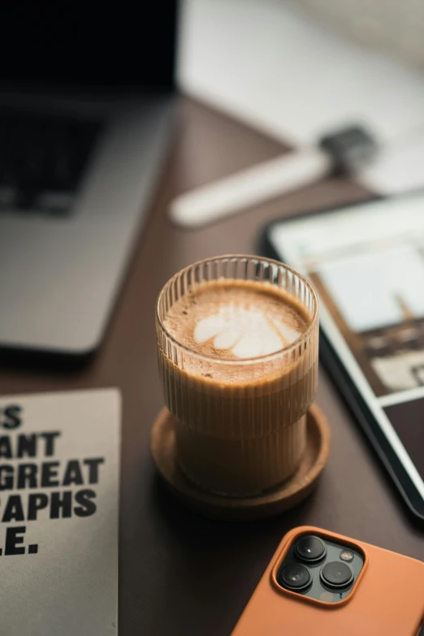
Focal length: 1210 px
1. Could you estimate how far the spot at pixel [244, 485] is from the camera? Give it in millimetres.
611 millimetres
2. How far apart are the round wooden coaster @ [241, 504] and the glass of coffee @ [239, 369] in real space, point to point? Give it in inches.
3 inches
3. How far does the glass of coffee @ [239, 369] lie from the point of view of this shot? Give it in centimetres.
58 centimetres
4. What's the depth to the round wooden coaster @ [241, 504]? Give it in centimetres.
61 centimetres
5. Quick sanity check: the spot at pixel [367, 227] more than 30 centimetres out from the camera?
yes
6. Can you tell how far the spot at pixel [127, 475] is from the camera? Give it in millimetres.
649 millimetres
